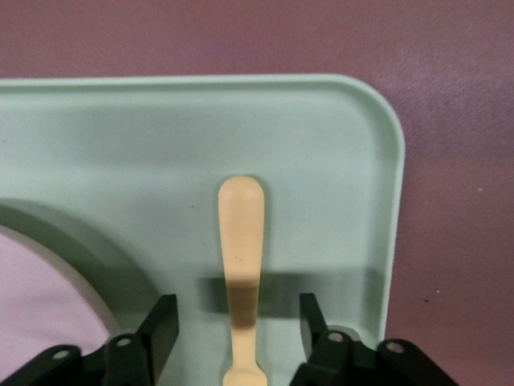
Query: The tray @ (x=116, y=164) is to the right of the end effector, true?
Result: No.
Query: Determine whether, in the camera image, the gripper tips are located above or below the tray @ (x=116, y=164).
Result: Below.
